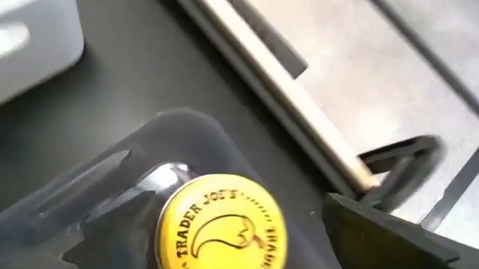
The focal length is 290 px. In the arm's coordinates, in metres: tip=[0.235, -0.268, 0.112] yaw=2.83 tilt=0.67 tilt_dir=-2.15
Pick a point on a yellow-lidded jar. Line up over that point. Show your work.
Yellow-lidded jar: pixel (222, 245)
Where the gripper would land: (198, 222)
Error right in the picture ≈ -0.011 m, after correcting for the viewing angle (in raw pixels, the point is right of the landing spot)
Error up in the picture ≈ -0.014 m
Picture right, in the arm's axes = (cos(yaw), sin(yaw)) = (cos(2.83), sin(2.83)) = (-0.952, 0.307)
Picture up, in the arm's axes = (-sin(yaw), cos(yaw)) = (-0.307, -0.952)
Move = error right * picture right + error up * picture up = -0.011 * (-0.952, 0.307) + (-0.014) * (-0.307, -0.952) = (0.015, 0.010) m
Goal = tip + move = (0.235, -0.268) + (0.015, 0.010) = (0.250, -0.258) m
Length of the move = sqrt(0.015^2 + 0.010^2) = 0.018 m
Lined up to begin with (within 0.02 m)? 0.018 < 0.02, so yes
